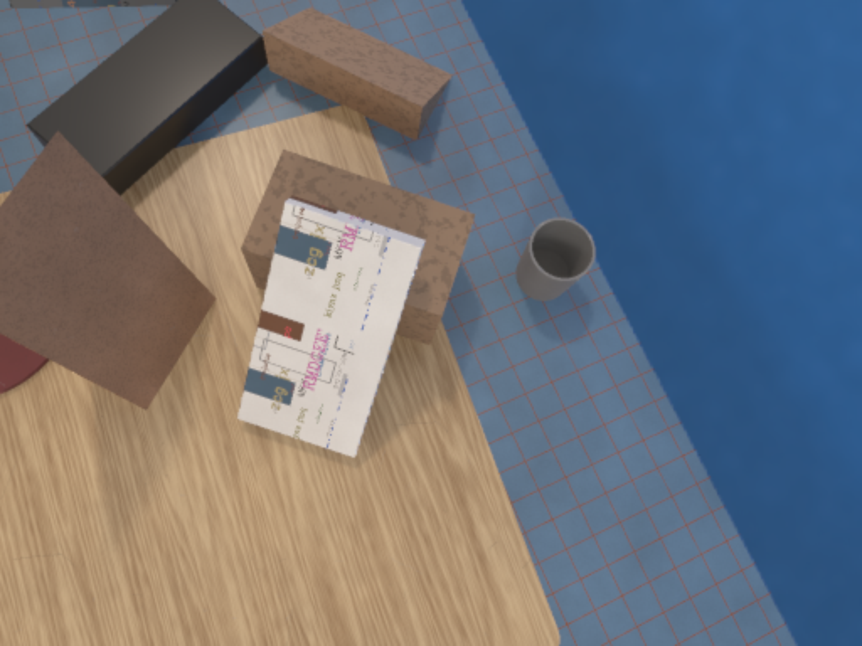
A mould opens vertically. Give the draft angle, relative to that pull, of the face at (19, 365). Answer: 90°
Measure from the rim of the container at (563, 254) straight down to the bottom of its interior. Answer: 4 cm
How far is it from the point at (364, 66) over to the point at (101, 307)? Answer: 19 cm
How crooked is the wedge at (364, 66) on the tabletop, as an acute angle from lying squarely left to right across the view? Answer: 25°
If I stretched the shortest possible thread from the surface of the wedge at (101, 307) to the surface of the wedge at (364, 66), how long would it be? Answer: 13 cm
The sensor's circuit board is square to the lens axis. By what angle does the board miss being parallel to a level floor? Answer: 17°
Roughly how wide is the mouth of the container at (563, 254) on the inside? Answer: 3 cm
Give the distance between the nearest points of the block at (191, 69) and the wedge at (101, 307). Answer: 5 cm
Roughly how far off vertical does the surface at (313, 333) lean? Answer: 47°
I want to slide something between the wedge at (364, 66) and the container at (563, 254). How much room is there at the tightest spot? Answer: 9 cm
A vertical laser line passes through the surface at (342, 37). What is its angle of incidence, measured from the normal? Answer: 35°
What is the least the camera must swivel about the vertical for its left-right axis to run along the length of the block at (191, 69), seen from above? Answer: 50°
